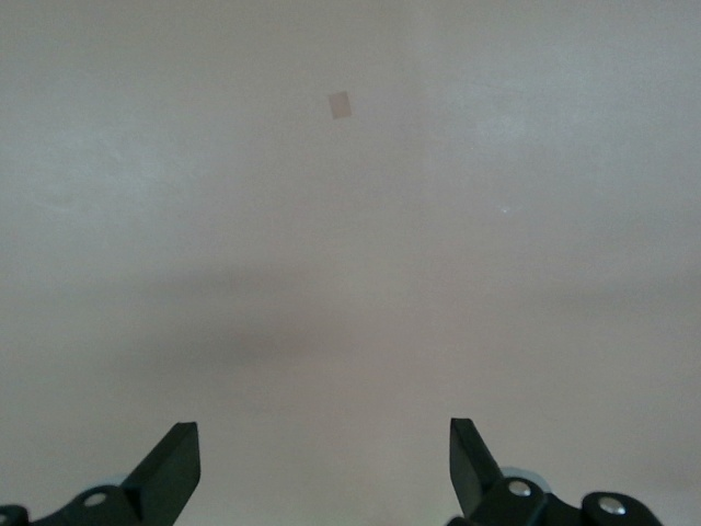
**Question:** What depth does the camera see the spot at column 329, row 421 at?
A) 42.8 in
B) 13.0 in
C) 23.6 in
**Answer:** C) 23.6 in

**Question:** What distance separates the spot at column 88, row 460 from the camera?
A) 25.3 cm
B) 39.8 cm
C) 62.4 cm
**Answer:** C) 62.4 cm

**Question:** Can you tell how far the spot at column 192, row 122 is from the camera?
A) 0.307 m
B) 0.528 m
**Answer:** B) 0.528 m

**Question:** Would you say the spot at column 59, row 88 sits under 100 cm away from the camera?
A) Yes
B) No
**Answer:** A) Yes

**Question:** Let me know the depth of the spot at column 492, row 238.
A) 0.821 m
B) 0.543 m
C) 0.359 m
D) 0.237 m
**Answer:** B) 0.543 m

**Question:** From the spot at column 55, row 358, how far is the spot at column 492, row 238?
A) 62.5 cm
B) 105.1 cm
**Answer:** A) 62.5 cm

